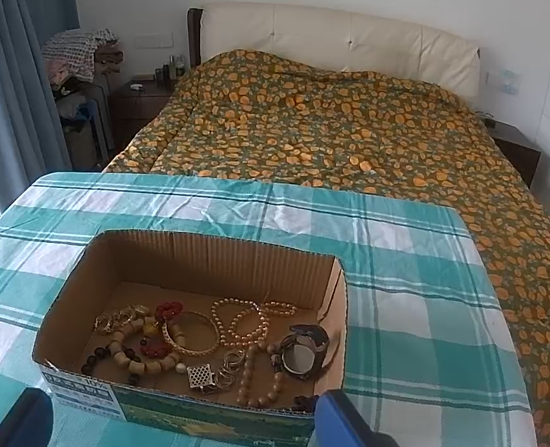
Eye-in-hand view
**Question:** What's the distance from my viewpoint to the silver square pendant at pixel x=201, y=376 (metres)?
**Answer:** Looks like 0.385 metres.

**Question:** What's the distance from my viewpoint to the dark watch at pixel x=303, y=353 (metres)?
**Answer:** Looks like 0.420 metres.

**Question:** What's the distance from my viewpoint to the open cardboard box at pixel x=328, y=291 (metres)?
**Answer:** Looks like 0.461 metres.

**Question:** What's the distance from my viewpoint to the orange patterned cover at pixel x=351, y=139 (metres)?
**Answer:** Looks like 1.661 metres.

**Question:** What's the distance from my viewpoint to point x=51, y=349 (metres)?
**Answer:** Looks like 0.341 metres.

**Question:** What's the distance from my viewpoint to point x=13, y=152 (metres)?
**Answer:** Looks like 1.544 metres.

